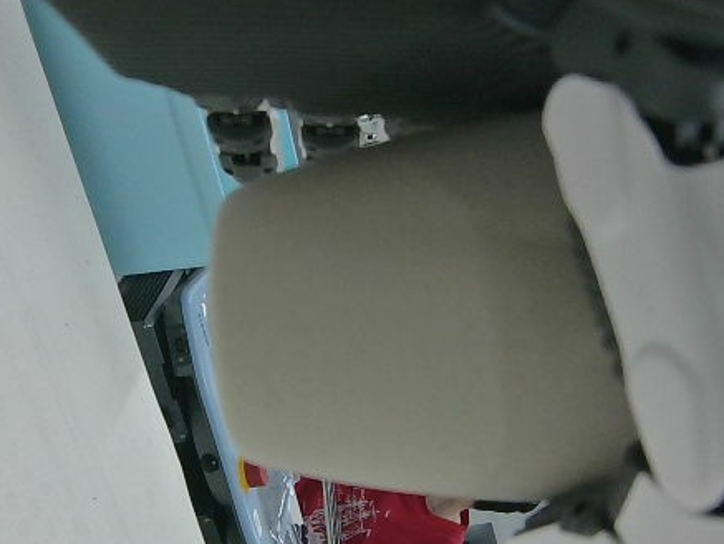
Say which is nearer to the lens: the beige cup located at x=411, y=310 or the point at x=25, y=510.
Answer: beige cup located at x=411, y=310
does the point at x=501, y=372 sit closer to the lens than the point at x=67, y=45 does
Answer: yes
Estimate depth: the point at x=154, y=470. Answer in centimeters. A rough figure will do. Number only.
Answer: 52
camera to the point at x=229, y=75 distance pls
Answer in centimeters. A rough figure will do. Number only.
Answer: 9
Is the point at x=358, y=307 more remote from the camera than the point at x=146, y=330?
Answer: no
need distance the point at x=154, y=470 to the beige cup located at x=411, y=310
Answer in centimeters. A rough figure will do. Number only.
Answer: 46
